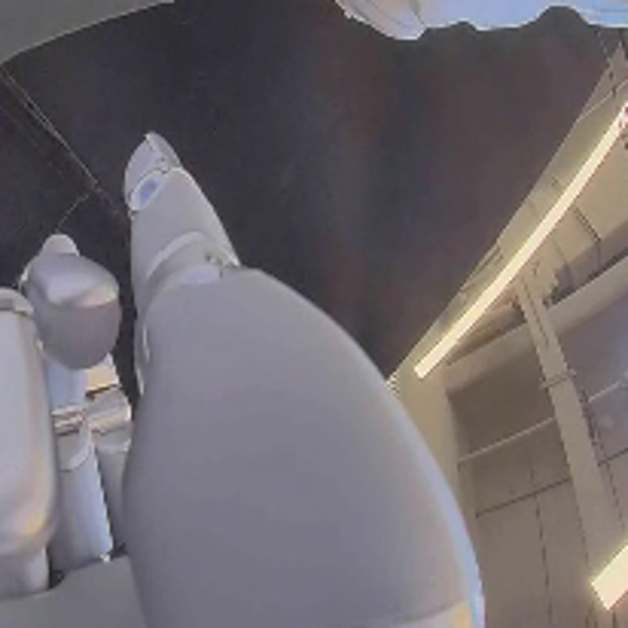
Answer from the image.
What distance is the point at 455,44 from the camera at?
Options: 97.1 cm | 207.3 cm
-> 97.1 cm
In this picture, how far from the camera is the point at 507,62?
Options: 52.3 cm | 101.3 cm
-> 101.3 cm
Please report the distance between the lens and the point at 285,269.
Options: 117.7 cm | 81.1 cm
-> 117.7 cm
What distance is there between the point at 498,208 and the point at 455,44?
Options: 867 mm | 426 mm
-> 426 mm
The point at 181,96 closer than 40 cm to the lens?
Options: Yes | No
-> No
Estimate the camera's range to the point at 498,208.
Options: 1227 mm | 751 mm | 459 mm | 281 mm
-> 1227 mm
